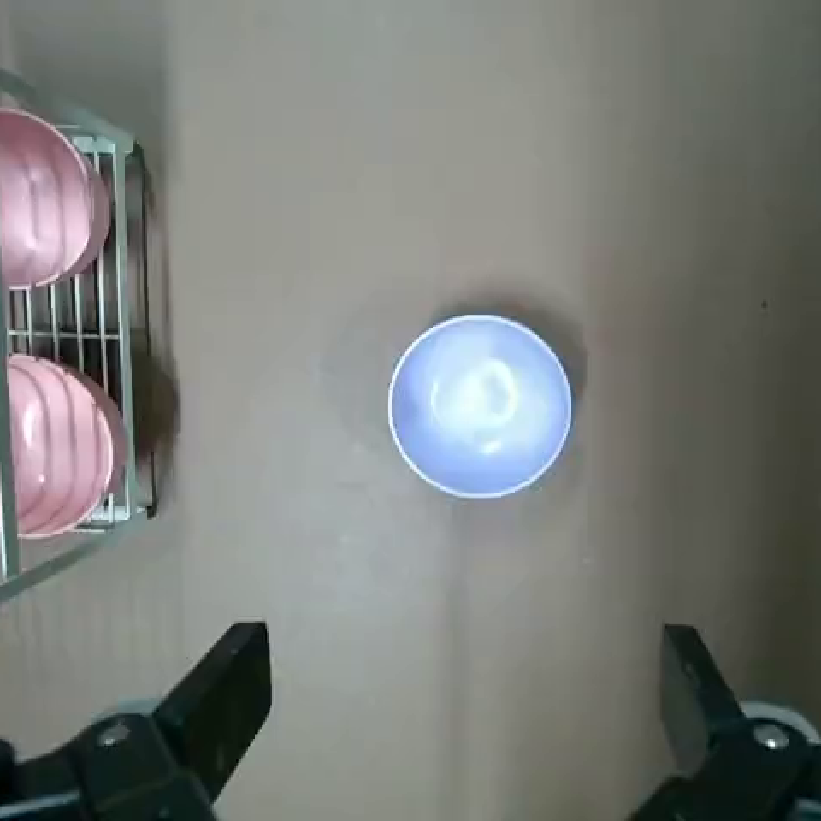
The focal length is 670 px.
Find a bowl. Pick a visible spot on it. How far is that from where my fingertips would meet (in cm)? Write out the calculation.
Where the fingertips would meet: pixel (469, 635), depth ≈ 15.6 cm
Bowl: pixel (479, 402), depth ≈ 51.9 cm
Forward = object depth - fingertip depth = 51.9 - 15.6 = 36.3 cm
Right of the fingertips ≈ -1.1 cm
Down from the fingertips ≈ -6.4 cm
Total distance = sqrt(forward^2 + right^2 + down^2) = sqrt(36.3^2 + (-1.1)^2 + (-6.4)^2) = 36.9 cm
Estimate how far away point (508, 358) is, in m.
0.514
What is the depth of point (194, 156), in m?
0.505
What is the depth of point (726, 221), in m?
0.515
